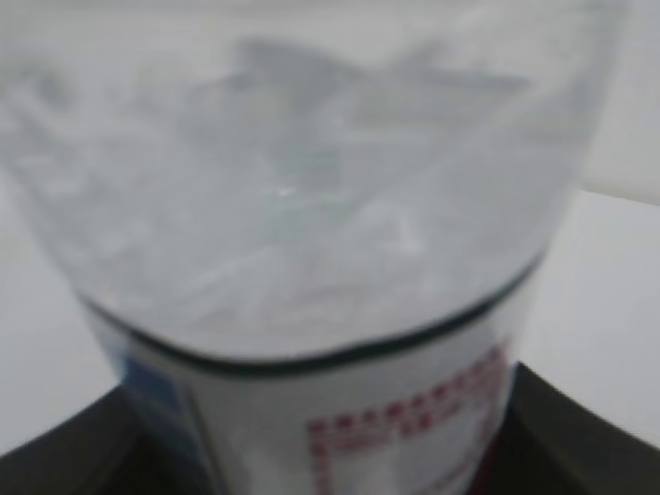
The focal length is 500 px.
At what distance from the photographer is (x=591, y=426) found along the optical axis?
0.07 meters

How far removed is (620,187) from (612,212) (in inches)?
1.48

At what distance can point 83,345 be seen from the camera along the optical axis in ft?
0.91

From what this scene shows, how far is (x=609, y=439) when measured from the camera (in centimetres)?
7.0

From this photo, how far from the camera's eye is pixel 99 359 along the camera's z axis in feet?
0.89

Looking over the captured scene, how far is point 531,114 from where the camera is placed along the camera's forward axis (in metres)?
0.39

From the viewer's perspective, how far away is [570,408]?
3.04 inches

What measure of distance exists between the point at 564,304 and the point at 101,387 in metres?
0.27

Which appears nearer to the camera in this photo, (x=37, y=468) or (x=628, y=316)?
(x=37, y=468)

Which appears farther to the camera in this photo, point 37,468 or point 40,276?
point 40,276

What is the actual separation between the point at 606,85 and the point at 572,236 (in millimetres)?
119

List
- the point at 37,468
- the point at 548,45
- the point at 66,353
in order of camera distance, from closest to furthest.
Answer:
1. the point at 37,468
2. the point at 66,353
3. the point at 548,45

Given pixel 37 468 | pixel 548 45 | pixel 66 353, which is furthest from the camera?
pixel 548 45

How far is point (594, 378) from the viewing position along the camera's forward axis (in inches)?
10.72

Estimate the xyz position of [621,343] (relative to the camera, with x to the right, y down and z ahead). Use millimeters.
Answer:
(166, 66, 293)

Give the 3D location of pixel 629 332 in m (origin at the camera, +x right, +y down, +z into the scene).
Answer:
(0.175, 0.061, 0.301)

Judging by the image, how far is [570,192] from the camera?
401mm

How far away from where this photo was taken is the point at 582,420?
0.245 ft

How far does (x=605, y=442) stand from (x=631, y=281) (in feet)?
1.03

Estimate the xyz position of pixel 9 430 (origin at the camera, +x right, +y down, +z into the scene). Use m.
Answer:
(-0.150, 0.094, 0.236)

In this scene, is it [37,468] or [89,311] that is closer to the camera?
[37,468]

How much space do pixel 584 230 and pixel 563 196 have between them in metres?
0.03
